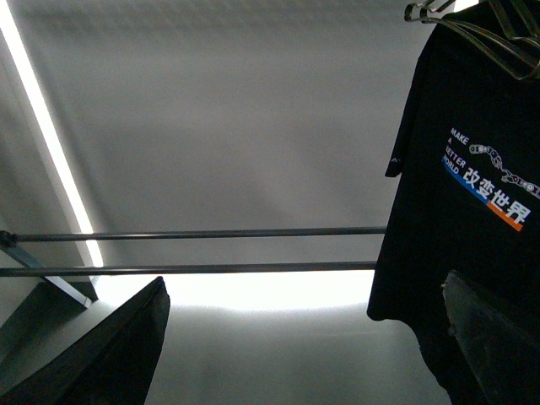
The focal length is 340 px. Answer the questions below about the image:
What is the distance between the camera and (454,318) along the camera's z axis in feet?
0.31

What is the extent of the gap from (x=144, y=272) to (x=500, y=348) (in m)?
1.03

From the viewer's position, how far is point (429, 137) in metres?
0.66

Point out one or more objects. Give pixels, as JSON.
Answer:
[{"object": "black T-shirt", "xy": [456, 229]}]

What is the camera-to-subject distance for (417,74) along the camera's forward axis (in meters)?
0.64

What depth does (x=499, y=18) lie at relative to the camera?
0.37 m

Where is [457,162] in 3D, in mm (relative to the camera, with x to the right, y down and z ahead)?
(332, -79, 591)

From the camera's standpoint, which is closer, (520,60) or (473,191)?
(520,60)

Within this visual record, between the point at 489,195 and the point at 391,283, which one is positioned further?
the point at 391,283

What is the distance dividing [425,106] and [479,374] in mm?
660

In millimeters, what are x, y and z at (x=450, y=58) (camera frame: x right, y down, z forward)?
(300, -246, 553)

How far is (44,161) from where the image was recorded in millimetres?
1401

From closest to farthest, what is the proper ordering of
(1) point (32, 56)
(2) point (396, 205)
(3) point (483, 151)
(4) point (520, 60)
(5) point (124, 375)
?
(5) point (124, 375) → (4) point (520, 60) → (3) point (483, 151) → (2) point (396, 205) → (1) point (32, 56)

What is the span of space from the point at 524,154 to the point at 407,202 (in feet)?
0.96

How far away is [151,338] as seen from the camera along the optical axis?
0.09m

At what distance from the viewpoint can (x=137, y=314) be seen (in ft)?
0.27

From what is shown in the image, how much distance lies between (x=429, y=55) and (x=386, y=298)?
60.2 centimetres

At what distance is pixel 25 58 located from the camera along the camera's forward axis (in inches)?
48.65
